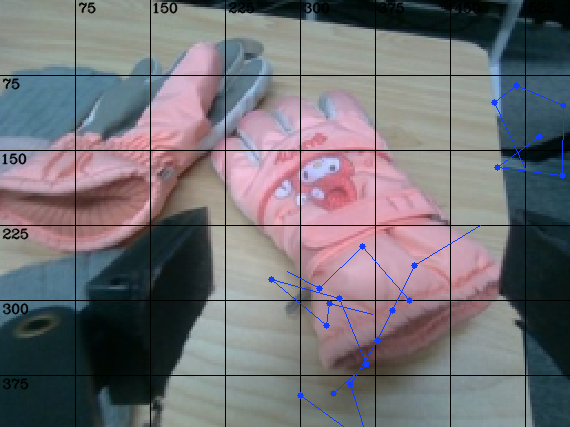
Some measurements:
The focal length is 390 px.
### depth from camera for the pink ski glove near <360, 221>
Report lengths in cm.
Estimated at 18.1 centimetres.

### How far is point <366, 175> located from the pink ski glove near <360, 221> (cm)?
~3.8 centimetres

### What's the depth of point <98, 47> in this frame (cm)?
Its depth is about 40.3 centimetres.

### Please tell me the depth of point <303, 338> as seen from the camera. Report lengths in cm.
It's 19.9 centimetres away.

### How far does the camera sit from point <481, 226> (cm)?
Somewhere near 24.2 centimetres.

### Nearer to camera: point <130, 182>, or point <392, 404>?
Point <392, 404> is nearer the lens.

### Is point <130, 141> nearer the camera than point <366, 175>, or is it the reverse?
That would be point <366, 175>.

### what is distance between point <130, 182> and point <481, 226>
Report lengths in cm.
21.4 centimetres

